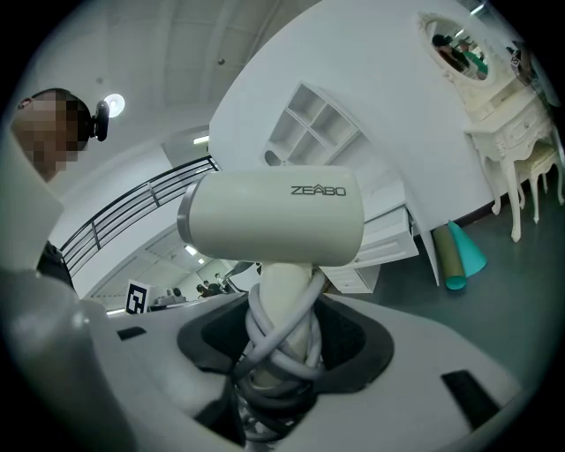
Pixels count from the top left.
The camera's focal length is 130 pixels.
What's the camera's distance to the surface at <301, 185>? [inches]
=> 3.3 inches
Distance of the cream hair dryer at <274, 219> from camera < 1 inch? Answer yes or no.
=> no
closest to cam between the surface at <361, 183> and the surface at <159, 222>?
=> the surface at <361, 183>
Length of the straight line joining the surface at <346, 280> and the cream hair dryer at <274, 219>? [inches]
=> 54.7 inches
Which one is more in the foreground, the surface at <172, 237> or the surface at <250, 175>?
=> the surface at <250, 175>
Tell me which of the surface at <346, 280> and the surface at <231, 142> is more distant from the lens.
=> the surface at <231, 142>
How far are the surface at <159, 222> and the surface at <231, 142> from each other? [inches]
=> 78.1 inches
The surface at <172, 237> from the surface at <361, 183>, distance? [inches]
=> 146.4 inches
